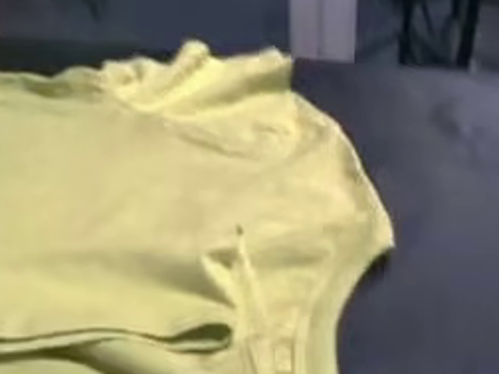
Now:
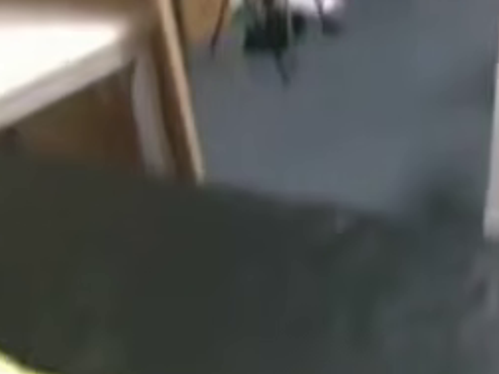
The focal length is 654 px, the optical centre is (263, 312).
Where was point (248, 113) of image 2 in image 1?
hidden
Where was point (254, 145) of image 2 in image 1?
hidden
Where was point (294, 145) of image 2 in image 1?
hidden
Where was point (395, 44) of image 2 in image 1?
out of view
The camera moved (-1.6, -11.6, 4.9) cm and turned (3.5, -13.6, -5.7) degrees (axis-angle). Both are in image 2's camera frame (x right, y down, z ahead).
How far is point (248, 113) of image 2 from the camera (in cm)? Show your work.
Same point in image 1: hidden, so can't triangulate
Depth by eye ≈ 301.3 cm
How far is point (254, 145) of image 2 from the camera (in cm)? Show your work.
Same point in image 1: hidden, so can't triangulate
Depth by eye ≈ 272.4 cm
